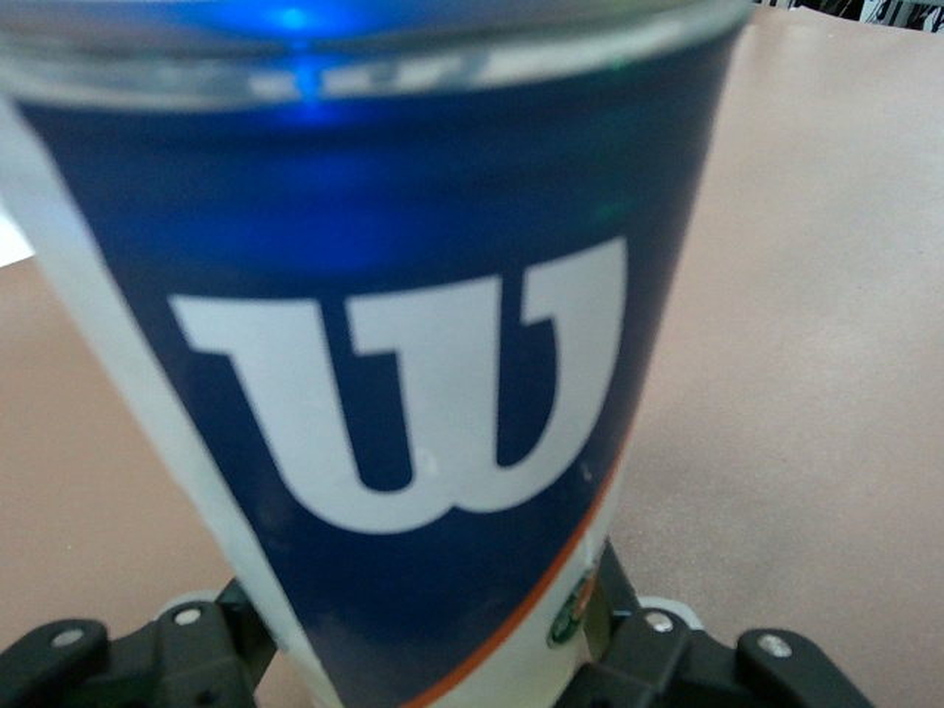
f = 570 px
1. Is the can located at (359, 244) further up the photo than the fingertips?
Yes.
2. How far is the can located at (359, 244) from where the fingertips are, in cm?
12.5 centimeters.
